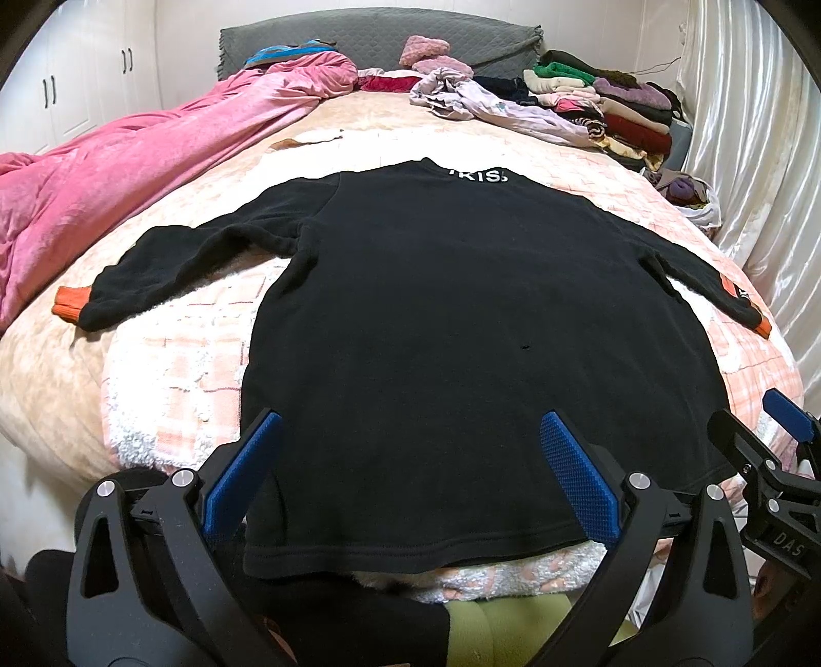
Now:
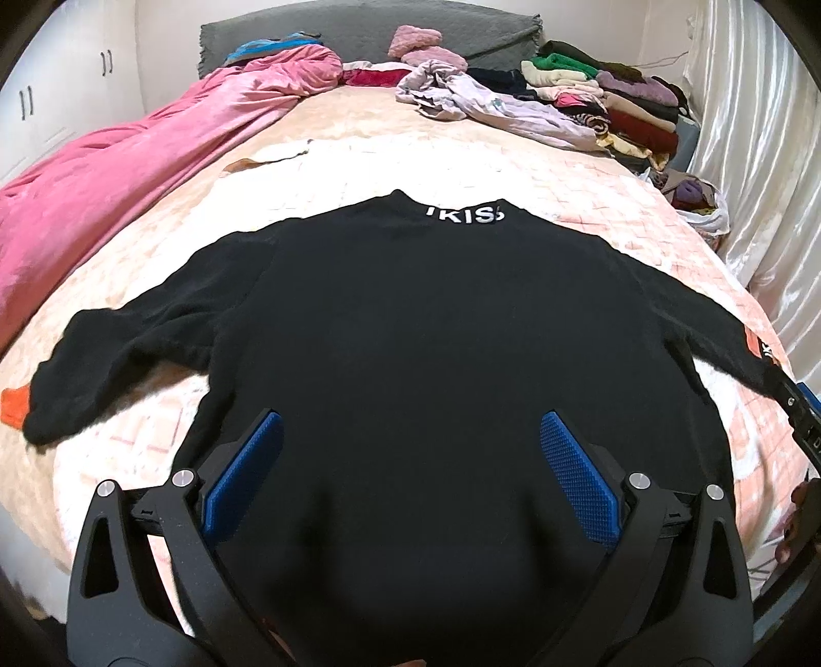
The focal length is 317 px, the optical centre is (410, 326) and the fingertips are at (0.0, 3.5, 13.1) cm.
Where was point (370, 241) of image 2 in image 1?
[409, 186]
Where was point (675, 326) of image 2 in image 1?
[648, 249]
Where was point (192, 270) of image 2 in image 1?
[264, 200]
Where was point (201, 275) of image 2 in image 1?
[275, 201]
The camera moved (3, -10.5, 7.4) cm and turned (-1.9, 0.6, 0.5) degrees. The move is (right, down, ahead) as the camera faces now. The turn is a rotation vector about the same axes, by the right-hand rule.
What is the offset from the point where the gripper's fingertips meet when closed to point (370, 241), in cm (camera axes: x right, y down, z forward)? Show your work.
Same point in image 1: (409, 186)
Lens distortion: too large to triangulate
Depth ≈ 27.9 cm
Right of the camera ≈ -3.6 cm
Down from the camera ≈ -7.8 cm
From the fingertips = (right, down, depth) - fingertips = (-3.6, -7.8, 27.9) - (0.0, 3.5, 13.1) = (-3.6, -11.3, 14.8) cm
Between the fingers? no
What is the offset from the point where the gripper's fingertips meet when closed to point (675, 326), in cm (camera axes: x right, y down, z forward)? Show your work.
Same point in image 1: (648, 249)
Lens distortion: too large to triangulate
Depth ≈ 22.1 cm
Right of the camera ≈ 25.1 cm
Down from the camera ≈ -0.1 cm
From the fingertips = (right, down, depth) - fingertips = (25.1, -0.1, 22.1) - (0.0, 3.5, 13.1) = (25.1, -3.6, 9.0) cm
Between the fingers? no
